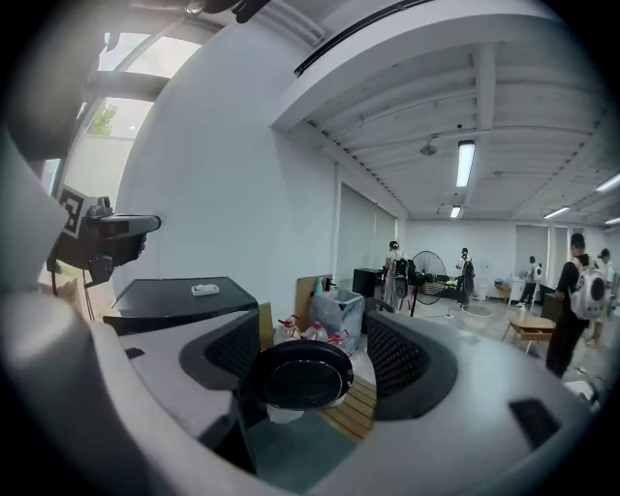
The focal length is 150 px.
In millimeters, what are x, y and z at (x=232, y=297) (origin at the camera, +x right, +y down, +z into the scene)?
(-391, 270, 619)

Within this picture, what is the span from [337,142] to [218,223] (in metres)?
2.036

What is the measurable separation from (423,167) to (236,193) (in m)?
3.065

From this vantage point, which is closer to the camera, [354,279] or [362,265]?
[354,279]

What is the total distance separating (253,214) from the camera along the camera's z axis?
1386 millimetres

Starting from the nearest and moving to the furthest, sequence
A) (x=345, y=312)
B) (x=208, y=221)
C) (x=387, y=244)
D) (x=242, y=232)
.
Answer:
(x=208, y=221)
(x=242, y=232)
(x=345, y=312)
(x=387, y=244)

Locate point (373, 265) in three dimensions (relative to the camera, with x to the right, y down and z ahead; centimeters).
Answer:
(159.9, 66.6, 375.3)

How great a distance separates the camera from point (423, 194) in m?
3.304

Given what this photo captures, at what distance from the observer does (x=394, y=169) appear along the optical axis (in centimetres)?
249.4

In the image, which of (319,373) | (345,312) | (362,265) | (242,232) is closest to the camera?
(319,373)

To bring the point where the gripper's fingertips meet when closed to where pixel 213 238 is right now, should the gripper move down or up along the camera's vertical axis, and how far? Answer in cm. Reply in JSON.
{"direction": "up", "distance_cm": 7.4}

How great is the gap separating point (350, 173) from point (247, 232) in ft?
7.027

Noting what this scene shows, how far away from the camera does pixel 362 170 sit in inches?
104.67

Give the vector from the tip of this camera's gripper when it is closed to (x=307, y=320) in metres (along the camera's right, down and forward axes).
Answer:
(-0.083, 1.041, 1.774)

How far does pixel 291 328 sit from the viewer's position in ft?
3.940

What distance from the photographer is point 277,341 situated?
114.3 cm

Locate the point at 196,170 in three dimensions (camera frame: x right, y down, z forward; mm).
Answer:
(-1008, -610, 980)

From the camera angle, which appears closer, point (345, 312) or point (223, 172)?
point (223, 172)

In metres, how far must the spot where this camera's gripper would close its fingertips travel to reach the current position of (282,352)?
0.599

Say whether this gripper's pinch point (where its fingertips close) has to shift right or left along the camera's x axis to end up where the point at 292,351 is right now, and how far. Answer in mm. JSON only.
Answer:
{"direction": "left", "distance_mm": 85}

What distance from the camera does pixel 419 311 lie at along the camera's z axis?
3.006 m

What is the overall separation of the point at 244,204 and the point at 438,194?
4385mm

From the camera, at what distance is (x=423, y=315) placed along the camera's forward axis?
2791 millimetres

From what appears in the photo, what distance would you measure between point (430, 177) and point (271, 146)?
3.102 meters

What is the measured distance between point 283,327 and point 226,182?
1437 mm

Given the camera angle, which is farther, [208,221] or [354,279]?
[354,279]

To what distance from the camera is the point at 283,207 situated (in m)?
1.630
